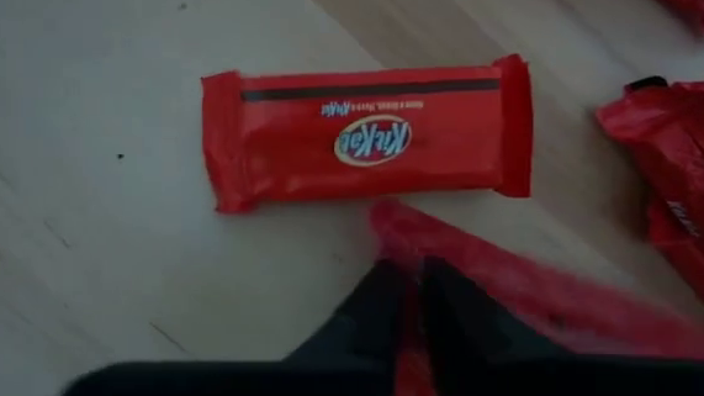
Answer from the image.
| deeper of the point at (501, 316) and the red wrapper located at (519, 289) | The red wrapper located at (519, 289). |
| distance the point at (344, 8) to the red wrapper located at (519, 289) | 3 in. |
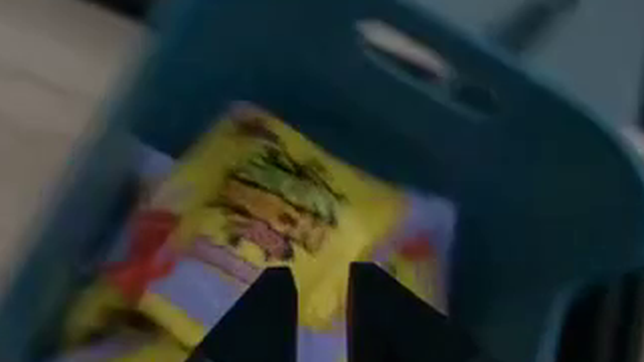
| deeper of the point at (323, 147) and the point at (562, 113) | The point at (323, 147). |
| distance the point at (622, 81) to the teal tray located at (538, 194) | 53 in. |
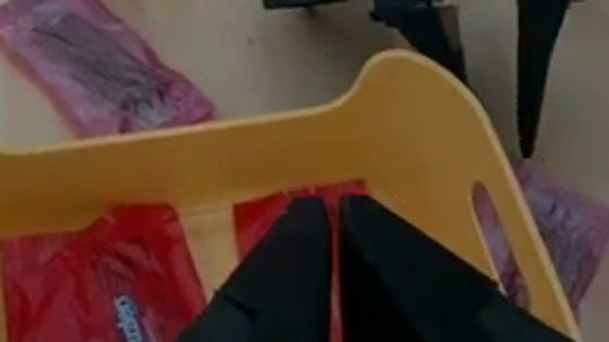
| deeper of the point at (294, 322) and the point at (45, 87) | The point at (45, 87). |
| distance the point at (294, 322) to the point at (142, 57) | 11 in. |
